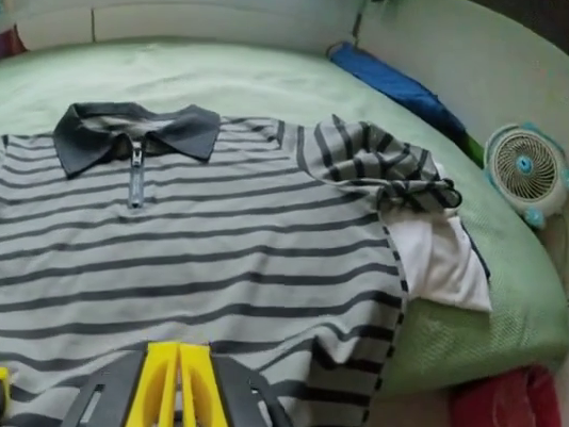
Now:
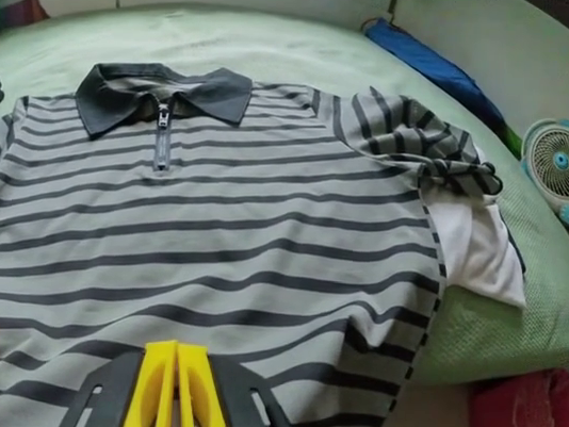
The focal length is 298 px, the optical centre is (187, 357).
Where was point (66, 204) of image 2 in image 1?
[47, 243]
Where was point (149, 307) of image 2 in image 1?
[127, 342]
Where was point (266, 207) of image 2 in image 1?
[235, 239]
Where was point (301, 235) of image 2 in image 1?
[267, 267]
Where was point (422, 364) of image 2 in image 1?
[392, 374]
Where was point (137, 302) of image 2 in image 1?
[116, 337]
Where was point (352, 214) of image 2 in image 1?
[315, 241]
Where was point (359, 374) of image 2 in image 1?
[330, 388]
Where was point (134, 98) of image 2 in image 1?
[109, 137]
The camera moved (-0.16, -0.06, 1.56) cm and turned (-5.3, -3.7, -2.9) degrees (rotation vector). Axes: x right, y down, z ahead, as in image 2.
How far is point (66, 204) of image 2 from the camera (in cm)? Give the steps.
Match in image 1: (47, 243)
Lens distortion: too large to triangulate
Depth: about 27.0 cm
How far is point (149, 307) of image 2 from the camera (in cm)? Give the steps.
Match in image 1: (127, 342)
Lens distortion: small
With the camera's turn undone = (127, 342) rotated by (5.3, 3.7, 2.9) degrees = (148, 312)
Disparity in y = 312 - 307 = 5 px, too small to triangulate
Depth: about 22.2 cm
